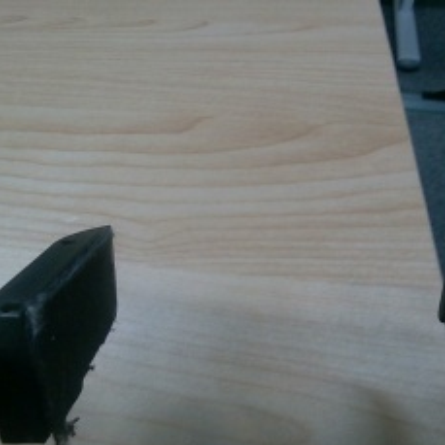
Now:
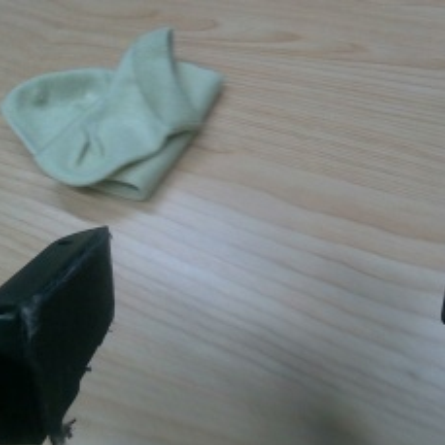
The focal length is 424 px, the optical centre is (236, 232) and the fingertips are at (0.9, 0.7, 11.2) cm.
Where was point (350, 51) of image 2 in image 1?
[70, 22]
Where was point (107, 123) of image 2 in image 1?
out of view
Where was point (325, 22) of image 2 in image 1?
[52, 5]
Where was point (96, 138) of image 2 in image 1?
out of view
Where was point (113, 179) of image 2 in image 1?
out of view
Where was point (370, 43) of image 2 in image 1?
[87, 15]
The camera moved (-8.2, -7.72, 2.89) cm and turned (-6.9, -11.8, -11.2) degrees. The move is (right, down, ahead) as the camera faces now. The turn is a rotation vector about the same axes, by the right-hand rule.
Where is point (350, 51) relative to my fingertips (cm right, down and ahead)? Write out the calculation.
Match in image 1: (70, 22)
Lens distortion: small
With the camera's turn undone = (70, 22) rotated by (6.9, 11.8, 11.2) degrees = (205, -55)
Disparity in x = 205 - 350 = -145 px
Pixels from centre = 205 - 236 = -31 px
Depth = (focal length * move right - pixels from centre * move ahead) / disparity = (424 * (-8.2) - (-31) * 2.89) / (-145) = (-3476.8 - (-89.59)) / (-145) = -3387.21 / (-145) = 23.4 cm
Right of the camera: about 6.4 cm
Down from the camera: about -10.1 cm
From the fingertips = (right, down, depth) - fingertips = (6.4, -10.1, 23.4) - (0.9, 0.7, 11.2) = (5.5, -10.8, 12.2) cm
Would the fingertips close on that exact spot? no
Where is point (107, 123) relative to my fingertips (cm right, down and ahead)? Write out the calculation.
Match in image 1: out of view, so can't triangulate
Estimated depth: about 18.9 cm
Right of the camera = (x - centre x) * depth / focal length = (107 - 236) * 18.9 / 424 = -5.8 cm
Down from the camera = (y - centre y) * depth / focal length = (123 - 232) * 18.9 / 424 = -4.9 cm
From the fingertips = (right, down, depth) - fingertips = (-5.8, -4.9, 18.9) - (0.9, 0.7, 11.2) = (-6.7, -5.6, 7.7) cm
Would the fingertips close on that exact spot? no
